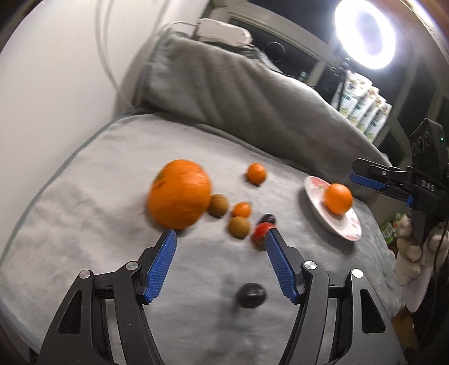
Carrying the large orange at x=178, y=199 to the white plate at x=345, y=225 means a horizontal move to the right in the frame.
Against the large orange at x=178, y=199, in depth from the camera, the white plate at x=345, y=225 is farther.
